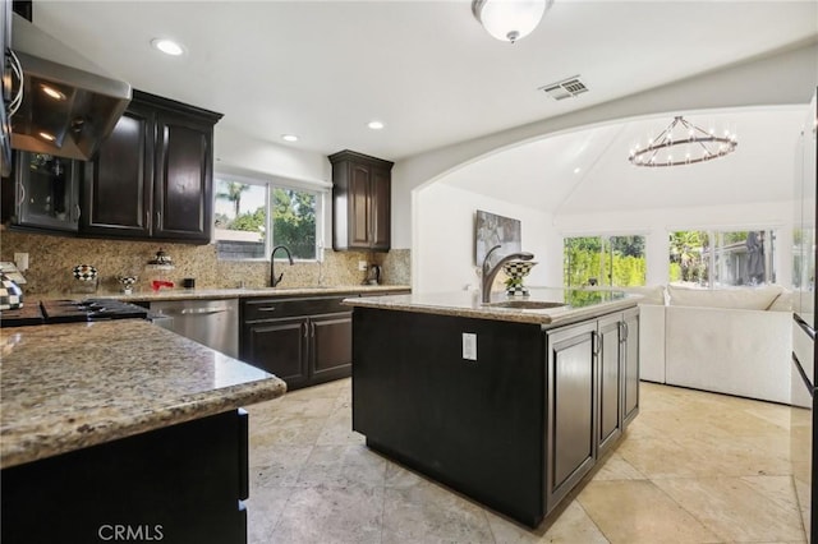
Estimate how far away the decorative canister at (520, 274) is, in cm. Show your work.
Endpoints: (521, 260), (521, 296)
Real span ≈ 24.1 cm
Span in the image = 296 − 260 = 36 px
Focal length ≈ 380 px
Distance from the camera = focal length × real span / span in the image = 380 × 24.1 / 36 = 254.4 cm
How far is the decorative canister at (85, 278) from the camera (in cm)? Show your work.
Endpoints: (85, 263), (85, 293)
Real span ≈ 21.9 cm
Span in the image = 293 − 263 = 30 px
Distance from the camera = focal length × real span / span in the image = 380 × 21.9 / 30 = 277.4 cm
